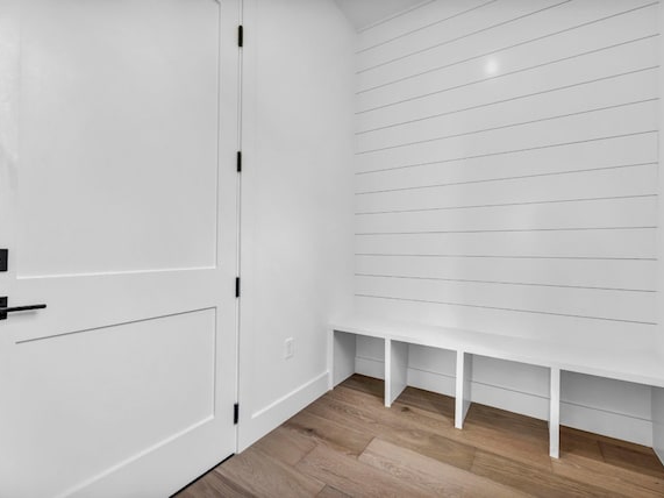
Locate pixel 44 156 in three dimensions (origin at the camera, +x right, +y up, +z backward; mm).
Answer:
(-907, 293, -1037)

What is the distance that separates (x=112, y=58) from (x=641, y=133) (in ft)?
8.13

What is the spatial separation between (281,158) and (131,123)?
31.5 inches

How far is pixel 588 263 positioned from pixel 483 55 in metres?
1.48

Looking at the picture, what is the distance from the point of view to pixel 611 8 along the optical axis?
1667 mm

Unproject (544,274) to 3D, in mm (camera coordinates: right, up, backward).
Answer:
(1290, -152, -1842)

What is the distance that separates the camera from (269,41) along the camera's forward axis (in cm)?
176

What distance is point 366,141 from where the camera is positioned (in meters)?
2.56

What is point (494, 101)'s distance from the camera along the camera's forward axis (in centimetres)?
200

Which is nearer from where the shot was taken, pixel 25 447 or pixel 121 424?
pixel 25 447

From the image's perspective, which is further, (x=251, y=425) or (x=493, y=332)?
(x=493, y=332)

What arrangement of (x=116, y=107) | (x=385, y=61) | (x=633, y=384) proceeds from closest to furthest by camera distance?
(x=116, y=107)
(x=633, y=384)
(x=385, y=61)

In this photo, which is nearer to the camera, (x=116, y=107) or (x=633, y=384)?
(x=116, y=107)

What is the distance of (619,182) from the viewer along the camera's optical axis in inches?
65.0

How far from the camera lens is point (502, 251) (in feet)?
6.47

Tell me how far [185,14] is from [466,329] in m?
2.31

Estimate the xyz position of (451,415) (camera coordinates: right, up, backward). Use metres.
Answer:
(0.75, -1.04, -1.93)

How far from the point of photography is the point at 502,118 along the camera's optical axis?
1970 mm

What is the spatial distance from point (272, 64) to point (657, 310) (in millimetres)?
2459

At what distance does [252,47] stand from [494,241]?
1.82m

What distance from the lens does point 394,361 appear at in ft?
6.96

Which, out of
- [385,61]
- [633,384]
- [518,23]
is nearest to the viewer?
[633,384]

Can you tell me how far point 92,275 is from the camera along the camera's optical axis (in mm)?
1138
